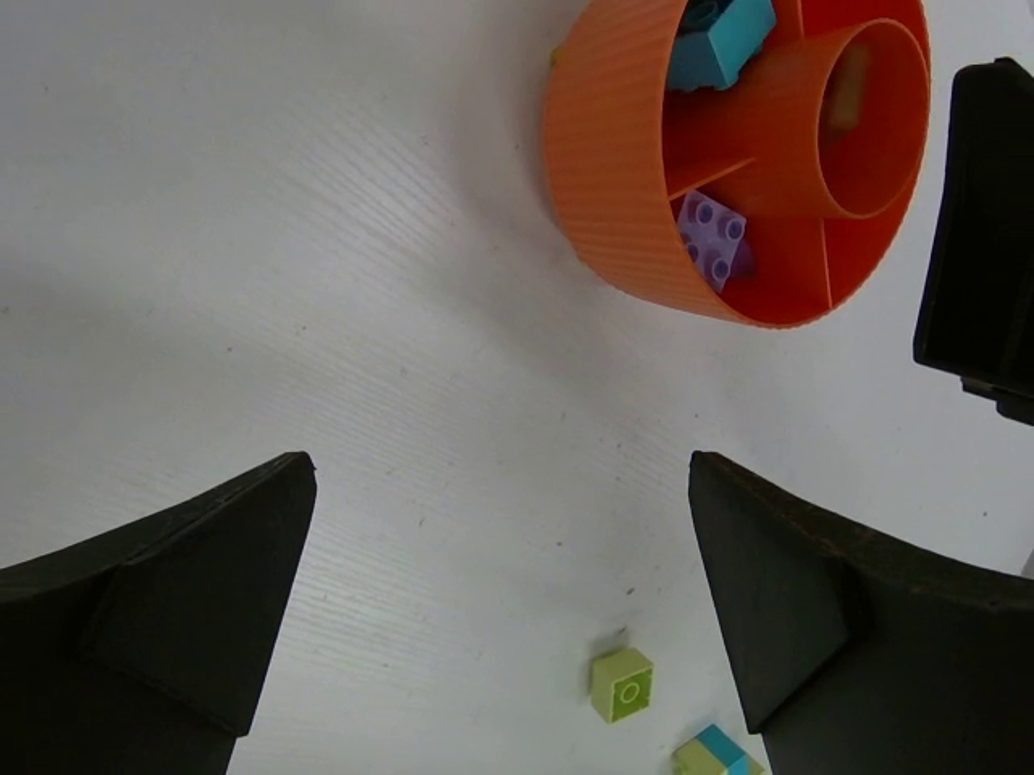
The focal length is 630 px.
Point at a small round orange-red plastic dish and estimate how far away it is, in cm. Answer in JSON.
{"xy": [630, 146], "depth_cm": 21.0}
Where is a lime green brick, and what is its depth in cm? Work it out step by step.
Pixel: (622, 677)
Endpoints: (622, 651), (622, 717)
Span in the image = 717 − 651 = 66 px
Actual span ≈ 3.9 cm
Depth = focal length × actual span ÷ span in the image = 630 × 3.9 ÷ 66 = 37.2 cm
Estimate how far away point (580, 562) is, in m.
0.358
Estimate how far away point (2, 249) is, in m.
0.199
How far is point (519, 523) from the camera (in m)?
0.329
